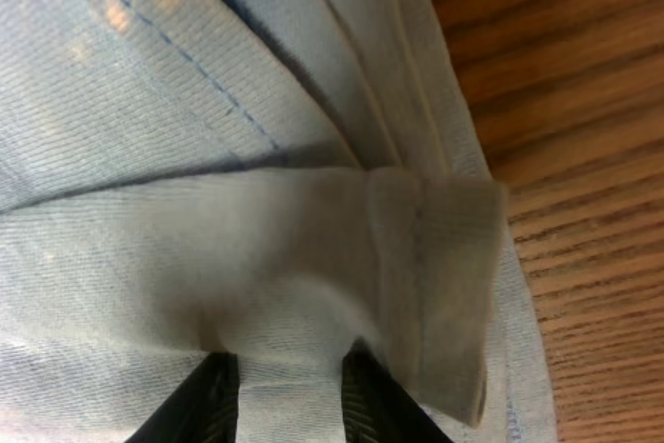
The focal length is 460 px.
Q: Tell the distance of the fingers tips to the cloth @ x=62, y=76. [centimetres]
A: 6.9
